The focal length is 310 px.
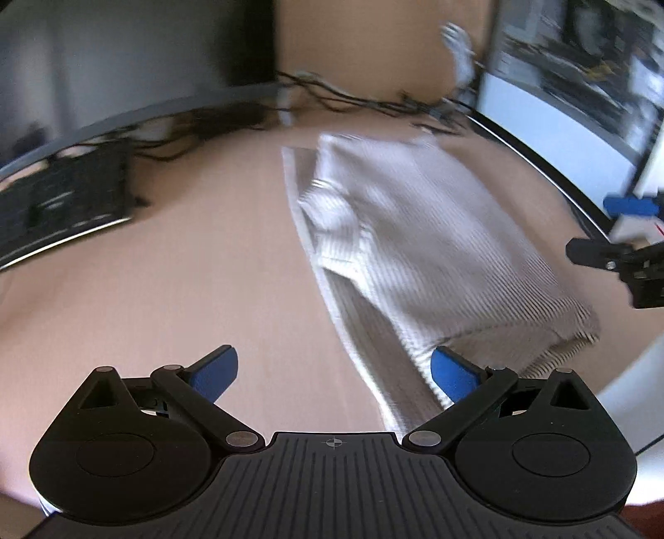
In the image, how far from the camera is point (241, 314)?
0.223 metres

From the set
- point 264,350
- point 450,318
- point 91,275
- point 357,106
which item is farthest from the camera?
point 357,106

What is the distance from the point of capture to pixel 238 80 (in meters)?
0.263

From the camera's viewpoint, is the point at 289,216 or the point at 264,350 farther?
the point at 289,216

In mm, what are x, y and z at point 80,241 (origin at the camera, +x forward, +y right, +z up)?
(269, -283, 40)

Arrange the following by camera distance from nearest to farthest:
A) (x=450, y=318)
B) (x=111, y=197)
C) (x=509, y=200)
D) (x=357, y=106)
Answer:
(x=450, y=318), (x=111, y=197), (x=509, y=200), (x=357, y=106)

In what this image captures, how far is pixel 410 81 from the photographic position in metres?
0.485

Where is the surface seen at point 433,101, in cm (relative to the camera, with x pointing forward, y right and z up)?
(51.8, 20.2, 34.1)

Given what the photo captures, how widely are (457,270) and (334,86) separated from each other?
423 mm

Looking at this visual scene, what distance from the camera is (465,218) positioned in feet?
0.812

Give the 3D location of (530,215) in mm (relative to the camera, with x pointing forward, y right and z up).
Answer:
(327, 250, 75)

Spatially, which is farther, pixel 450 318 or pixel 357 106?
pixel 357 106

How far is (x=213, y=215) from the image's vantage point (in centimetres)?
29.8

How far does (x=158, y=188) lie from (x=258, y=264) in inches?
7.68

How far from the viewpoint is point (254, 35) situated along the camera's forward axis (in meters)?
0.233

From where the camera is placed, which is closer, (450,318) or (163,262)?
(450,318)

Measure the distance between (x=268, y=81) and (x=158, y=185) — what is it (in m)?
0.186

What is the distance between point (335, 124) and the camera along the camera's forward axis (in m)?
0.455

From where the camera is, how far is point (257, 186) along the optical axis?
0.333 meters

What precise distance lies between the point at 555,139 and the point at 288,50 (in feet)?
1.412

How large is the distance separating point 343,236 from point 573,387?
0.180 metres

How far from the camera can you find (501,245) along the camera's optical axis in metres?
0.227

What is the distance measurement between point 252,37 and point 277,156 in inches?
6.49
